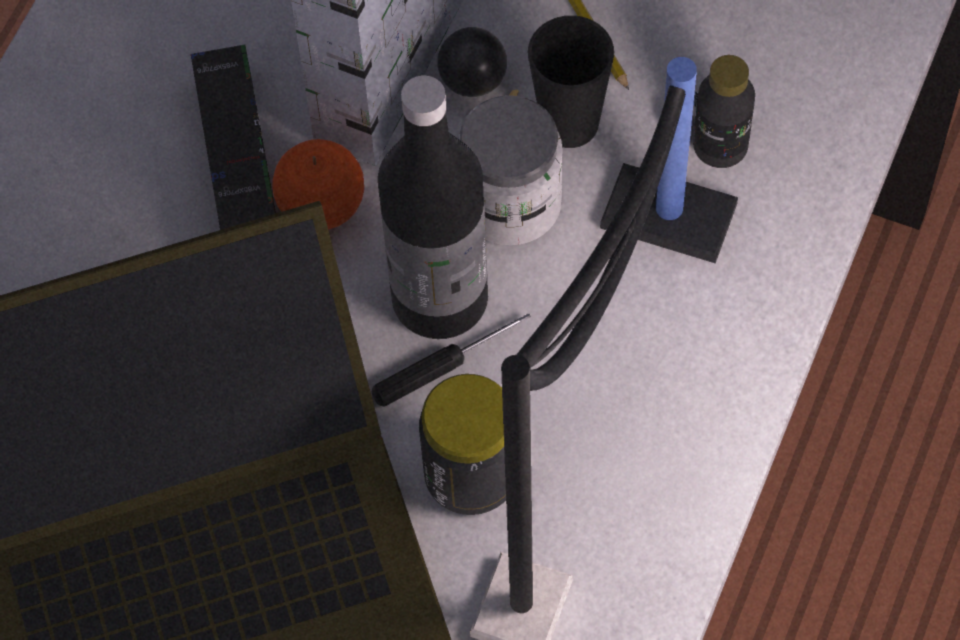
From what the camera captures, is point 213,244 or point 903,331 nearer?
point 213,244

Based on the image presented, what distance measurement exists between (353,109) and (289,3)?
183mm

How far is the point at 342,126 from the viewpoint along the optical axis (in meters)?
2.018

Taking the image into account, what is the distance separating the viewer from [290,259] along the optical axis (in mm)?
1851

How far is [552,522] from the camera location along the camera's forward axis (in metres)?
1.913

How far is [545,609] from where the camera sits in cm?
186.7

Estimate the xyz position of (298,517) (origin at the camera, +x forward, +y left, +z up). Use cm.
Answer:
(190.6, 13.6, -14.8)

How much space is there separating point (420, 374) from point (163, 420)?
0.663 ft

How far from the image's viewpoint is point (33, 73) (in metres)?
2.102

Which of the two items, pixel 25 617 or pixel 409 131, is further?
pixel 25 617

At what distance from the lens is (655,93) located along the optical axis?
81.86 inches

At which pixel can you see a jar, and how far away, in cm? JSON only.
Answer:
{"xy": [516, 167], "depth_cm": 193.0}

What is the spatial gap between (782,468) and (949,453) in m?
0.173

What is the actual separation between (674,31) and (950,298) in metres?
0.716

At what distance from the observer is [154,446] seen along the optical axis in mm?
1893

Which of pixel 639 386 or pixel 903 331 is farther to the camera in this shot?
pixel 903 331

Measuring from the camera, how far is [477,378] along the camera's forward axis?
6.059 feet

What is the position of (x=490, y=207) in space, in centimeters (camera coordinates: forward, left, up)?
(196.4, -0.8, 8.7)
